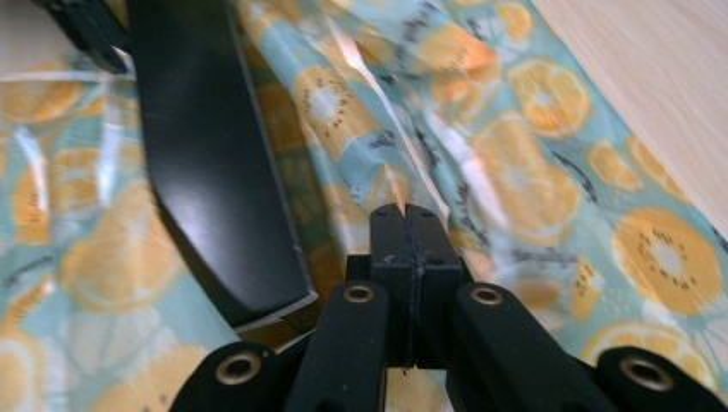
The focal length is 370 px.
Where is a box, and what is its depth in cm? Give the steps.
Position in the image: (213, 162)
Edges: (151, 189), (270, 153)
Size in pixels = sqrt((270 - 151)^2 + (189 - 153)^2) = 124 px
Real size: about 4.8 cm
Depth = focal length * real size / size in pixels = 370 * 4.8 / 124 = 14.3 cm
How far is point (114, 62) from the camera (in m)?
0.214
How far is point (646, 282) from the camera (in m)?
0.174
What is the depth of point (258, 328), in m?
0.129
